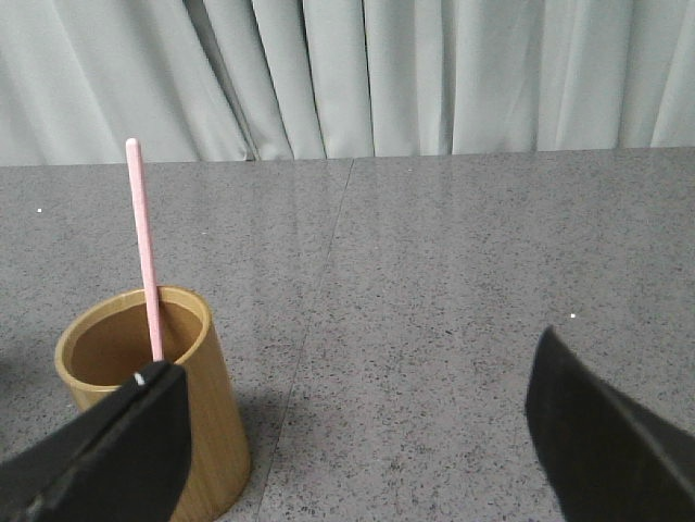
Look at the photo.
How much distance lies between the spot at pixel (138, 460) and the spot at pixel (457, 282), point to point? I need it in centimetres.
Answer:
44.3cm
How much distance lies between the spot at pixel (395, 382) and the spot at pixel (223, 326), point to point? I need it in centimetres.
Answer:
17.1cm
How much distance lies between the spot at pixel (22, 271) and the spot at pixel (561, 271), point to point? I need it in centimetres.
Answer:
57.0cm
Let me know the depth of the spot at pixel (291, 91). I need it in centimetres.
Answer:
72.6cm
